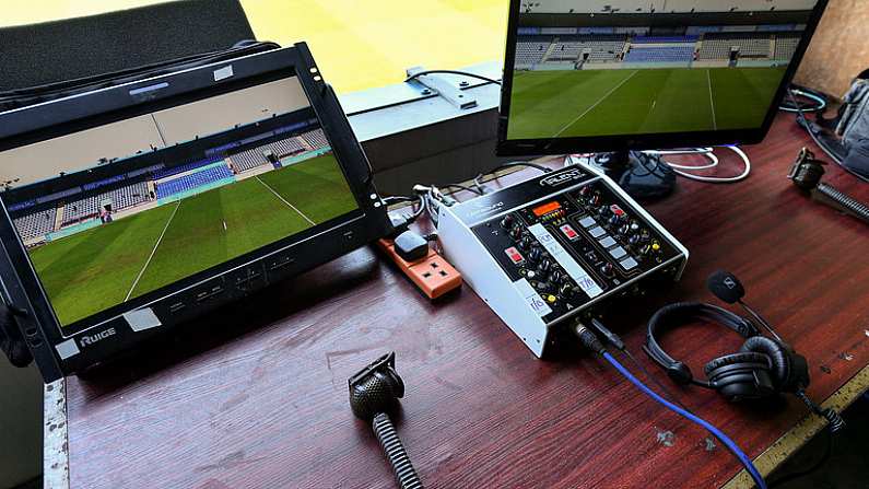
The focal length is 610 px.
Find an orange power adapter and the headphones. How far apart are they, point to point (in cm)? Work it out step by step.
Orange power adapter: at (425, 270), depth ≈ 77.7 cm
Headphones: at (743, 364), depth ≈ 63.3 cm
Gap in the image plane ≈ 34.7 cm
Depth gap = 77.7 − 63.3 = 14.4 cm
Total distance = √(gap in the image plane² + depth gap²) = √(34.7² + 14.4²) = 37.6 cm
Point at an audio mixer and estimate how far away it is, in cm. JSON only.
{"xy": [555, 248], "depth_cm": 73.3}
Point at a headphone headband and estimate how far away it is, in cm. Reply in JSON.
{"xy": [683, 317], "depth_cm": 75.1}
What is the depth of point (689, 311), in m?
0.749
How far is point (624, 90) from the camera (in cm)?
84.1
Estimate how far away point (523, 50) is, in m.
0.757
